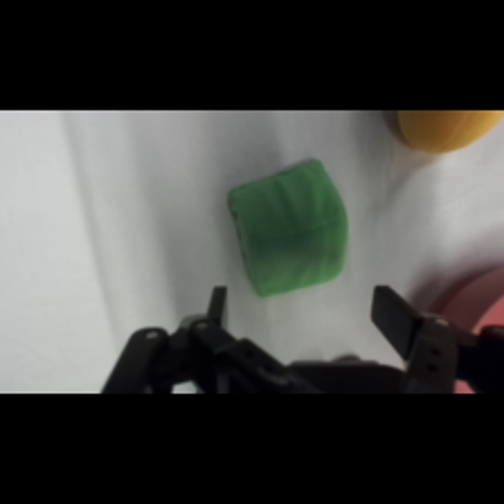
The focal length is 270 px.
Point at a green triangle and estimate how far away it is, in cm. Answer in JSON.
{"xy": [289, 226], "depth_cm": 19.7}
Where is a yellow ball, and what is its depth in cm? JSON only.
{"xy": [451, 127], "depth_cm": 17.9}
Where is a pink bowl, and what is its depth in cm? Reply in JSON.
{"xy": [487, 316], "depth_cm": 18.7}
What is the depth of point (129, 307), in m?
0.238
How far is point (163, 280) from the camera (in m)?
0.235
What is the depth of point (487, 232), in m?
0.241
